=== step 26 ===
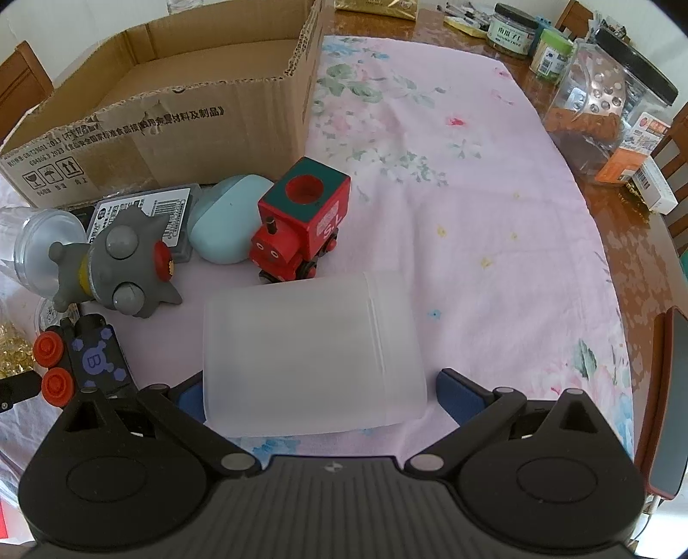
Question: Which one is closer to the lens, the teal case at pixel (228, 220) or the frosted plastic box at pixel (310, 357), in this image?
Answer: the frosted plastic box

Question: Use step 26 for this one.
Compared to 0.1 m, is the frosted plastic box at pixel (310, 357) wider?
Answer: nope

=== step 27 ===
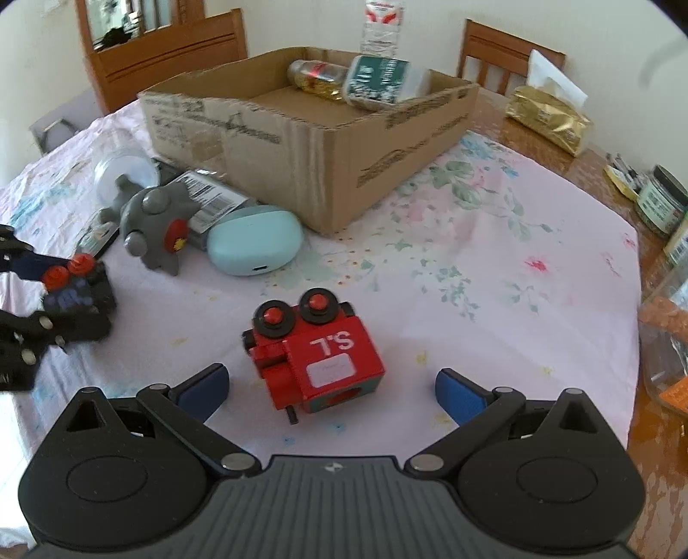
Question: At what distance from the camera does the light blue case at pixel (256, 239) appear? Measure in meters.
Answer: 0.178 m

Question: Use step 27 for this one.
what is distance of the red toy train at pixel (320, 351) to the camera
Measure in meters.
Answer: 0.130 m

